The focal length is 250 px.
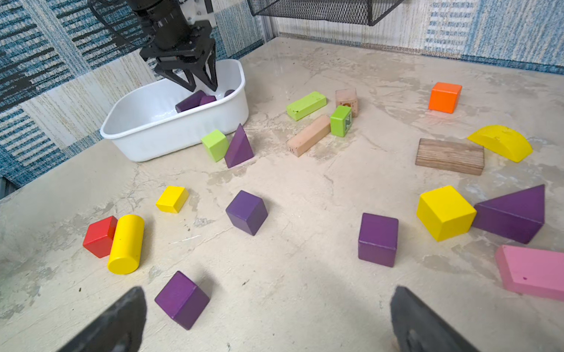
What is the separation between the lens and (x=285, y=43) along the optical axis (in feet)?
2.11

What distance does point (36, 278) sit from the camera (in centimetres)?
29.7

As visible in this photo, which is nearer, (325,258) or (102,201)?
(325,258)

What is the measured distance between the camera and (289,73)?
0.52 metres

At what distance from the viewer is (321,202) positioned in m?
0.29

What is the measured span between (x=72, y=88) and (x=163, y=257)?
46.0cm

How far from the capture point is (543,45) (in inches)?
14.71

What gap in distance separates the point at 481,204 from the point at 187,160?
366 mm

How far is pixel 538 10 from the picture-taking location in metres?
0.36

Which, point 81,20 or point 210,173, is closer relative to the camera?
point 210,173

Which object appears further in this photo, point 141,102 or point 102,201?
point 141,102

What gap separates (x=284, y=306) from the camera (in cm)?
22.4

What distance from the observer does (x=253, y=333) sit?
8.46 inches

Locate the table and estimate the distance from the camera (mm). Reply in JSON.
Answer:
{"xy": [302, 193], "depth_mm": 303}

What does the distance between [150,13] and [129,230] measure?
25.2 centimetres

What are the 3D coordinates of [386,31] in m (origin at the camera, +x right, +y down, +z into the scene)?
(0.216, -0.282, 0.517)

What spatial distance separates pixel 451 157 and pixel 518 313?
0.14 m

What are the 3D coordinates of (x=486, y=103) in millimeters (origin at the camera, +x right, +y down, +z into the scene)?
(270, -91, 340)
